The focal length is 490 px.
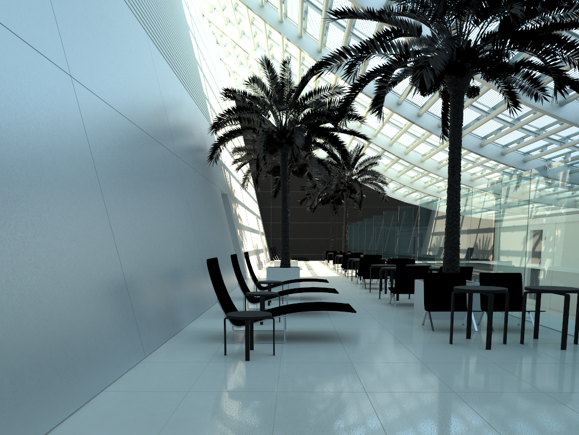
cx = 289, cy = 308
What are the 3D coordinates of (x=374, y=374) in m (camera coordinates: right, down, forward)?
(0.89, 0.68, 5.17)

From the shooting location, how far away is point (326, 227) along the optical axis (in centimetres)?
3930

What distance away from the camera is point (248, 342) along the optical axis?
18.8 feet

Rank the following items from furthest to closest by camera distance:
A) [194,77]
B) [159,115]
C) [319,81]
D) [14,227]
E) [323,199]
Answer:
1. [323,199]
2. [319,81]
3. [194,77]
4. [159,115]
5. [14,227]

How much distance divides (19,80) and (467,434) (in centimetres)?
470

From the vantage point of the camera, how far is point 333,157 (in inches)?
620

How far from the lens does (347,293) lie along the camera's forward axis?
13679 mm

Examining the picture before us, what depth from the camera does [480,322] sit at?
27.1 ft

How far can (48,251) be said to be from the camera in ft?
13.6

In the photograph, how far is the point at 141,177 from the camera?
7.47m

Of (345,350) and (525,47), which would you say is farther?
(525,47)

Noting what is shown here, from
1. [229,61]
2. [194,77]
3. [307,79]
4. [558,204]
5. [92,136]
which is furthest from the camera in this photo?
[229,61]

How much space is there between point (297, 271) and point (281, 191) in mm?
2488

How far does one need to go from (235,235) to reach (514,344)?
13.6 metres

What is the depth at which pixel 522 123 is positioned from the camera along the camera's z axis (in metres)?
16.6

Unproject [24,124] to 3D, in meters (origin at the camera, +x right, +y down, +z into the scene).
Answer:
(-2.26, -1.58, 4.20)

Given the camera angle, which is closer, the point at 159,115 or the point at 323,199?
the point at 159,115

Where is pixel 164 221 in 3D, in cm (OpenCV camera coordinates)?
(-209, -146, 823)

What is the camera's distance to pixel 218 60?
2975cm

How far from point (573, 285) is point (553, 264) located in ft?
2.16

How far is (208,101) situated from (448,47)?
13.8m

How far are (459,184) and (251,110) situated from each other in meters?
7.59
